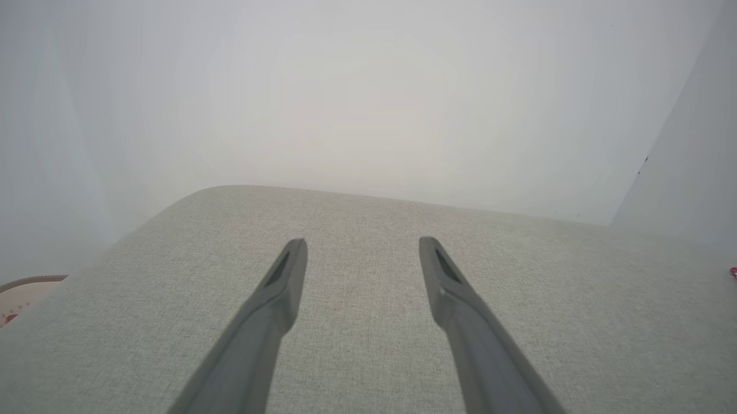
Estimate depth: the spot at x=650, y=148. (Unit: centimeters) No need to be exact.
65 cm
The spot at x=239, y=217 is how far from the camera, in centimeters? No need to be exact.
42 cm
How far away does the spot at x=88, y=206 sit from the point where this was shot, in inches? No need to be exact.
29 in
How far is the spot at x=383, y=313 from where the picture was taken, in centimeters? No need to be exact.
28 cm
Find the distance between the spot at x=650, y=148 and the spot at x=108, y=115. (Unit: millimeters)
1295 mm
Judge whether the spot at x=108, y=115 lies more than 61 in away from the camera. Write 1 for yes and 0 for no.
0
